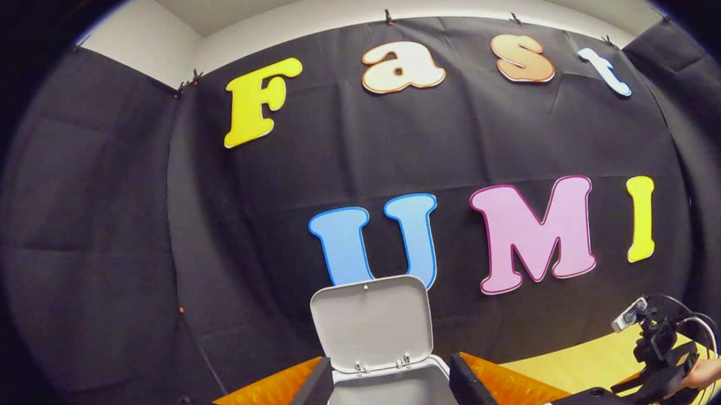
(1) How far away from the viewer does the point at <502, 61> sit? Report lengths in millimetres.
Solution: It's roughly 636 mm from the lens.
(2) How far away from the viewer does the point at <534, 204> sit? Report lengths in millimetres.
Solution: It's roughly 586 mm from the lens.
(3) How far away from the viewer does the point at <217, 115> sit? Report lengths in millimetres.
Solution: It's roughly 789 mm from the lens.
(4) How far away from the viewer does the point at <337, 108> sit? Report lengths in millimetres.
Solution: It's roughly 722 mm from the lens.
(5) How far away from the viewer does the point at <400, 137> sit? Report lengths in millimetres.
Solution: It's roughly 689 mm from the lens.
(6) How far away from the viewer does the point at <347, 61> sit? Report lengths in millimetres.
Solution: It's roughly 741 mm from the lens.
